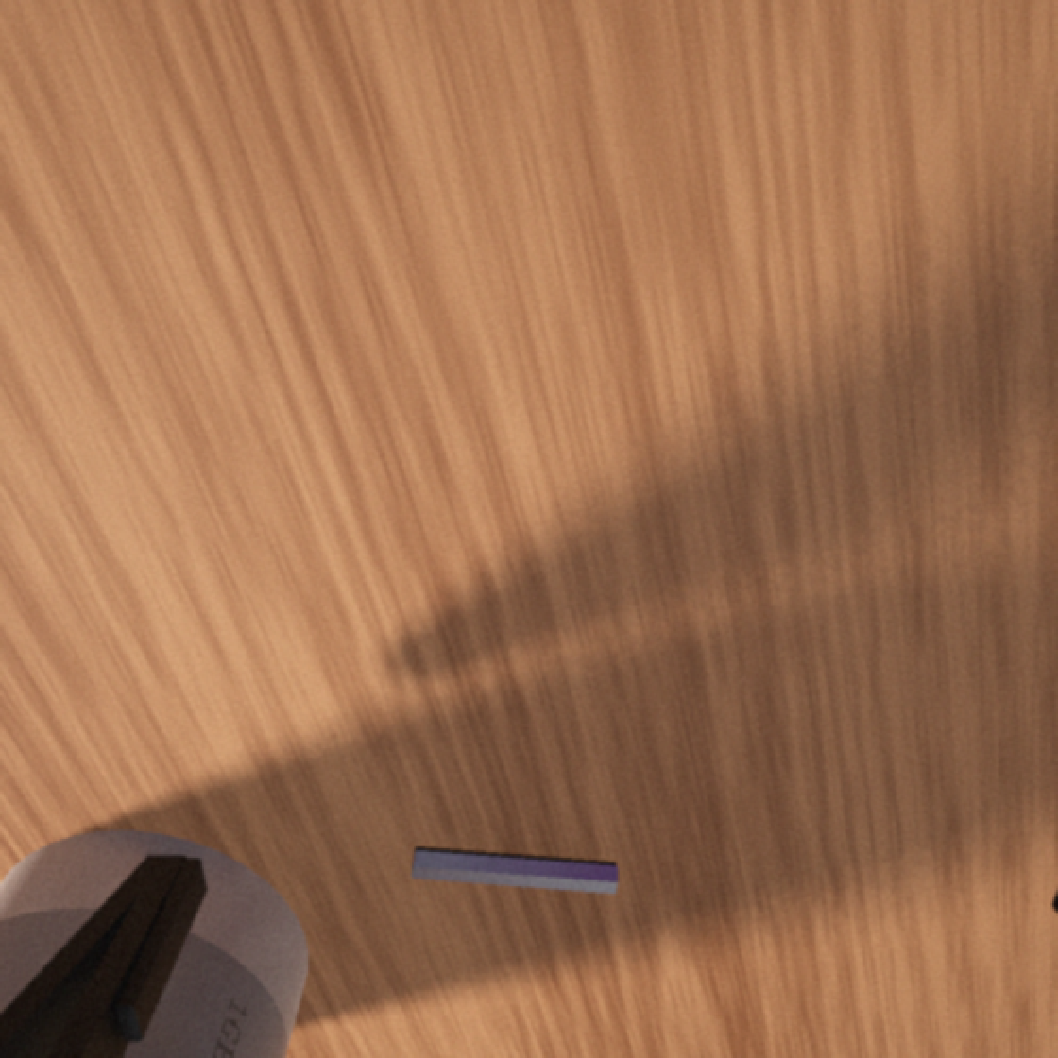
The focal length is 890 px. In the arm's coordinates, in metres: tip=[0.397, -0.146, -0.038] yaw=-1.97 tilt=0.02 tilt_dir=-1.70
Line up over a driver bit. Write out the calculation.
Driver bit: pixel (514, 870)
Spot straight below the gripper: (607, 731)
Error right in the picture ≈ -0.014 m
Error up in the picture ≈ -0.024 m
Picture right, in the arm's axes = (cos(yaw), sin(yaw)) = (cos(-1.97), sin(-1.97)) = (-0.389, -0.921)
Picture up, in the arm's axes = (-sin(yaw), cos(yaw)) = (0.921, -0.389)
Move = error right × picture right + error up × picture up = -0.014 × (-0.389, -0.921) + (-0.024) × (0.921, -0.389) = (-0.017, 0.022) m
New position = tip + move = (0.397, -0.146) + (-0.017, 0.022) = (0.380, -0.124) m
Distance to move = √((-0.017)² + 0.022²) = 0.028 m
Already lined up (within 0.02 m)? 0.028 ≥ 0.02, so no
